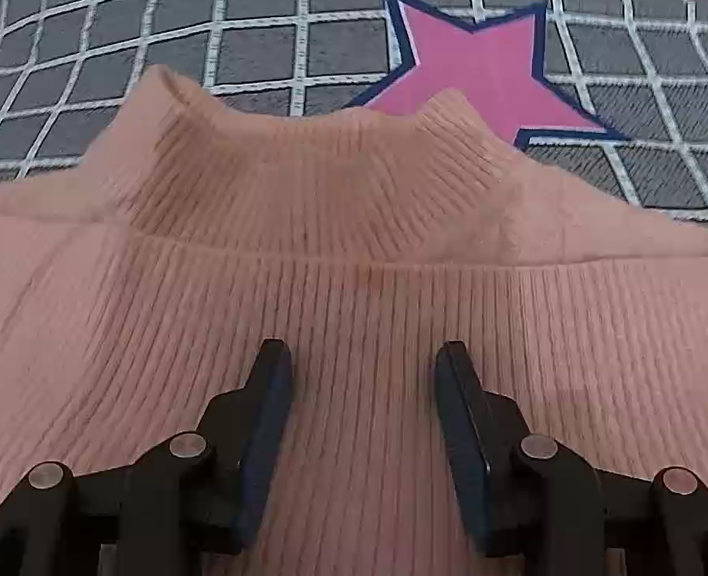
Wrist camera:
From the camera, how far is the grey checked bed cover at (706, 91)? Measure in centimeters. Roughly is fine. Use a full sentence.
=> In camera coordinates, the grey checked bed cover at (706, 91) has a depth of 18 cm.
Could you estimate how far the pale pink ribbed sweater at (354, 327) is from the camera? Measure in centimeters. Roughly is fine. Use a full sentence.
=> The distance between the lens and the pale pink ribbed sweater at (354, 327) is 12 cm.
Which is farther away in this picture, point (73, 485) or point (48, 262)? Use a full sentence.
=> For point (73, 485) versus point (48, 262), the deeper object is point (48, 262).
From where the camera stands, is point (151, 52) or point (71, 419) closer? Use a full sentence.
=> Of point (151, 52) and point (71, 419), the camera is closer to point (71, 419).
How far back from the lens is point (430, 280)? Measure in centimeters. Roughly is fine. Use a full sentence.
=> The range from the camera to point (430, 280) is 13 cm.
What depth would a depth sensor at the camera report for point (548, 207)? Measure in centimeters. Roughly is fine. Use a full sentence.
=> From the viewpoint of this photo, point (548, 207) is 14 cm away.
